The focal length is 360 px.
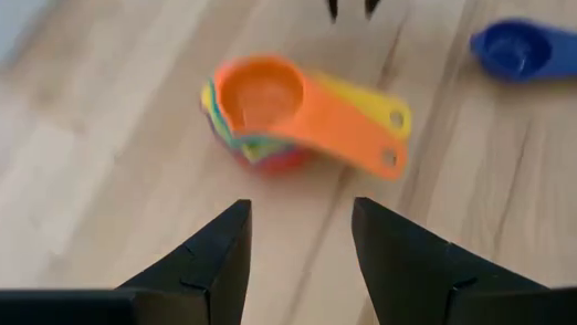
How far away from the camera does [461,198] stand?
0.270 metres

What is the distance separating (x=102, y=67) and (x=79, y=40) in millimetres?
49

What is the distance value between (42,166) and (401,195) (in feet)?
1.014

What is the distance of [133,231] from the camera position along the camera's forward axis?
283mm

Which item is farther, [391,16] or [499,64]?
[391,16]

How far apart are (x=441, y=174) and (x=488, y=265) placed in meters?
0.225

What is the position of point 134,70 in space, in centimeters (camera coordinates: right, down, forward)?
(-14.8, -8.9, 33.4)

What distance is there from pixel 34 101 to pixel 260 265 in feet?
0.894

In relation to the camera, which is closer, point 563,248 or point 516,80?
point 563,248

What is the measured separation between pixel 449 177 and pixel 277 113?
0.463 feet

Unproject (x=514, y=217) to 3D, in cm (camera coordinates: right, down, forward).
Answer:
(16.1, 3.9, 26.3)

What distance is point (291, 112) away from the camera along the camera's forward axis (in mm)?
232

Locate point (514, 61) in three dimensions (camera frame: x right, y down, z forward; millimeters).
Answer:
(182, -82, 295)

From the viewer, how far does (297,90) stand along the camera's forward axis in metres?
0.235

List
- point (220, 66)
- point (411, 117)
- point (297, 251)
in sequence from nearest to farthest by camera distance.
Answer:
1. point (297, 251)
2. point (411, 117)
3. point (220, 66)

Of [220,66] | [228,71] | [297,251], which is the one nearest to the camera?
[228,71]

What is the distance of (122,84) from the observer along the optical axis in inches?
13.00

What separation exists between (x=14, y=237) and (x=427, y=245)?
340mm

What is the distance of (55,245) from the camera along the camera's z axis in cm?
28.4

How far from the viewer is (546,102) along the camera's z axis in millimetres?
289

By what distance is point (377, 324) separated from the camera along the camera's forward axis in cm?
24.7

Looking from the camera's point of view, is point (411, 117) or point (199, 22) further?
point (199, 22)

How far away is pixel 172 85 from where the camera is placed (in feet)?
1.065
